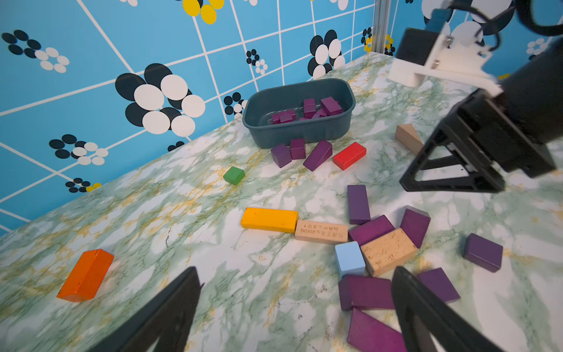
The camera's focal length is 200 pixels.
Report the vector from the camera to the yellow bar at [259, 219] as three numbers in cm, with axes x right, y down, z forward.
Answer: (-5.1, 8.2, 31.7)
